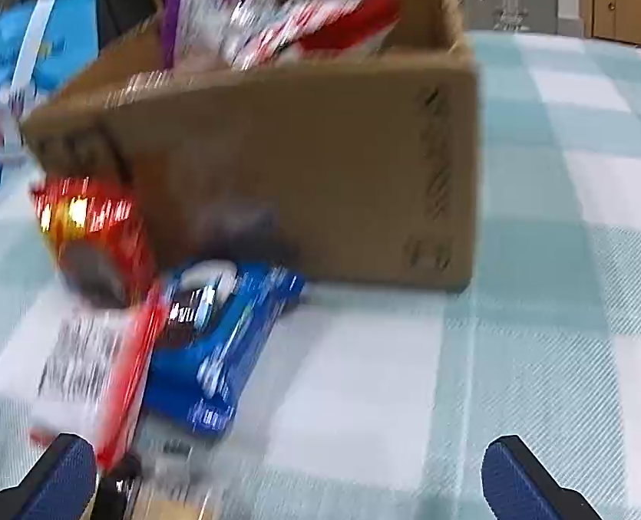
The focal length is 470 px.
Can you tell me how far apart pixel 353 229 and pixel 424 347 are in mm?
58

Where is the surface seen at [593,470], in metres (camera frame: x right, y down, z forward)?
(0.102, 0.073, 0.139)

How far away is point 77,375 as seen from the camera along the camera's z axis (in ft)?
0.54

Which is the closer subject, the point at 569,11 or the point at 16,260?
the point at 16,260

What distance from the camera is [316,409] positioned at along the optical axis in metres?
0.18

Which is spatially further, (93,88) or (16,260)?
(16,260)

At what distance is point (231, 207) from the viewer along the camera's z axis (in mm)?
205

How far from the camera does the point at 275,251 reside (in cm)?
22.0

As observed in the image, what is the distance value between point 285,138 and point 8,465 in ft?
0.65

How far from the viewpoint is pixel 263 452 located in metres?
0.17

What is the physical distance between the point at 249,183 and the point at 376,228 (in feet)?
0.18

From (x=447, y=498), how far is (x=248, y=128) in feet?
0.50

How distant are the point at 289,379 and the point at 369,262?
0.206 ft

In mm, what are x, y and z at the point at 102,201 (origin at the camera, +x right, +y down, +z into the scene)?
(-102, -30, 205)

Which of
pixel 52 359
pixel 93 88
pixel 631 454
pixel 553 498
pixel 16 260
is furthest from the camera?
pixel 16 260

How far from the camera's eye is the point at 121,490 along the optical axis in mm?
146

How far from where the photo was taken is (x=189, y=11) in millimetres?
235

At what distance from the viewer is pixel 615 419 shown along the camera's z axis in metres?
0.15

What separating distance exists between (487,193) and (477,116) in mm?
122

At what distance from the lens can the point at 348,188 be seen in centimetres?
18.5

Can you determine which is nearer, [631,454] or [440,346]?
[631,454]

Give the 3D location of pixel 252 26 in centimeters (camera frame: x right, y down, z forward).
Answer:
(-3.9, -14.4, 26.1)

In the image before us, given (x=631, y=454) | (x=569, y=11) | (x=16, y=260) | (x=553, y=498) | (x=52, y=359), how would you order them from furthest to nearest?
(x=569, y=11) > (x=16, y=260) > (x=52, y=359) > (x=631, y=454) > (x=553, y=498)
